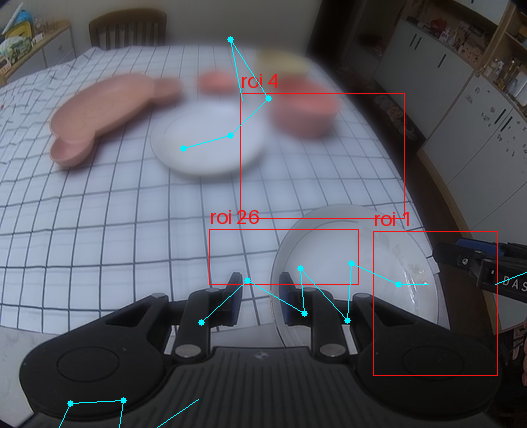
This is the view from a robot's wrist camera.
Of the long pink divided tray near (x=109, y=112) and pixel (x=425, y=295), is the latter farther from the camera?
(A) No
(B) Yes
(A)

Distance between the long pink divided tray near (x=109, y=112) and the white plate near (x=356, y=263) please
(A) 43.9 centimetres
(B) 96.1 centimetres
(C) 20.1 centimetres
(A)

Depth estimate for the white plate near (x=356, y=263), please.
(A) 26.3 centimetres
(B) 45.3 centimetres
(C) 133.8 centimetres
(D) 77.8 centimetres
(A)

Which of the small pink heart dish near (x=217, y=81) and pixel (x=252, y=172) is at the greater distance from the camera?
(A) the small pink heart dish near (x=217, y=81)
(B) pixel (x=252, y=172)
(A)

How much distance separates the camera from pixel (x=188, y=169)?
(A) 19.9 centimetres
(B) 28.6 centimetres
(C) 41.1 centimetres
(B)

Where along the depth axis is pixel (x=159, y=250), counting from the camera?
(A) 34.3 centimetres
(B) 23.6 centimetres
(B)

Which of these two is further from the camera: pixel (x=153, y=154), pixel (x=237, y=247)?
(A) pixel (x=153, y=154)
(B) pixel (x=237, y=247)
(A)

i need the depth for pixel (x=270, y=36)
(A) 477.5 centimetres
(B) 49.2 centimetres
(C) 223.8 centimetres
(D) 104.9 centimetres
(D)

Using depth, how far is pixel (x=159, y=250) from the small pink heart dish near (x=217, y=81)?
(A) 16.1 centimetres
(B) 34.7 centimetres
(B)

